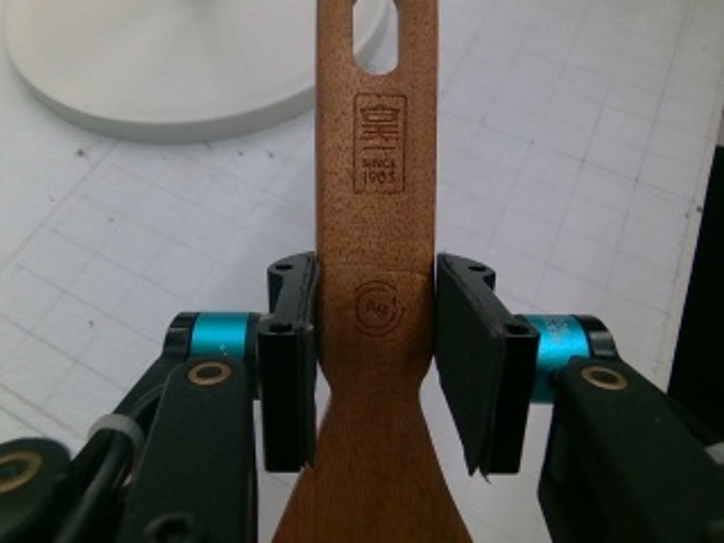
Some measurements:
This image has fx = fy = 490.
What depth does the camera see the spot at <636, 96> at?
around 24.6 cm
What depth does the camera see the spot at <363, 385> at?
around 9.2 cm
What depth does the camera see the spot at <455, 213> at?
around 20.9 cm
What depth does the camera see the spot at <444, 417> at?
around 16.9 cm
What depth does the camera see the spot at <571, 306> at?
around 19.1 cm
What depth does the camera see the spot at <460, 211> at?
around 20.9 cm
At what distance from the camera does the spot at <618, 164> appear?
around 22.5 cm
